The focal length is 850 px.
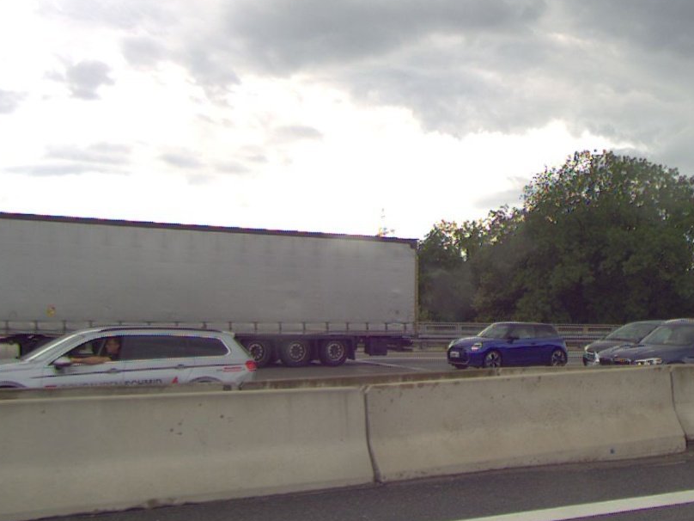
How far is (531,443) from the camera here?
8157mm

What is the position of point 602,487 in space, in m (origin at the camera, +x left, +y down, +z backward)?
(-2.14, 1.82, -6.93)

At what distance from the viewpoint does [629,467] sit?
7.83 m

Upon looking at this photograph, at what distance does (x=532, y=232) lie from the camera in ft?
259

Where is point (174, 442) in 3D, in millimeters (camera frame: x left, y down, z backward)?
(1328, 1360, -6563)

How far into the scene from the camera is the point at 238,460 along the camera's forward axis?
6.77 metres

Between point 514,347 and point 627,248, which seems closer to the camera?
point 514,347

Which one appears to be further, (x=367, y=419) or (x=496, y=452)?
(x=496, y=452)

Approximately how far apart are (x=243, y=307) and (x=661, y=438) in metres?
17.2

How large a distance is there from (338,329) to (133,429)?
19935 millimetres

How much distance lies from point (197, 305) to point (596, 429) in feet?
56.2

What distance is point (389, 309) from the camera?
27.1 meters

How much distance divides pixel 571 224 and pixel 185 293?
5998 cm

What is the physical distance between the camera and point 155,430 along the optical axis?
21.4 feet

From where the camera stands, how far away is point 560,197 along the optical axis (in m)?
78.8

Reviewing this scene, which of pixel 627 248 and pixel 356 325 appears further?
pixel 627 248

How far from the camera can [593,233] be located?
78177 millimetres

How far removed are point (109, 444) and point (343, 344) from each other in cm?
2014

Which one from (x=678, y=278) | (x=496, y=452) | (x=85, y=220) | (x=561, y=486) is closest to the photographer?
(x=561, y=486)

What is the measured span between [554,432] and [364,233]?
18.6 m

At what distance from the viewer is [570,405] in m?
8.65

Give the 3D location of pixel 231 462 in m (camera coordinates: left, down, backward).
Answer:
(0.92, 1.56, -6.74)

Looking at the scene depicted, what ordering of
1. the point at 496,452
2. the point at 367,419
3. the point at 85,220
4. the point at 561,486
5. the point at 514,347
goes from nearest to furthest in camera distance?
the point at 561,486 → the point at 367,419 → the point at 496,452 → the point at 85,220 → the point at 514,347
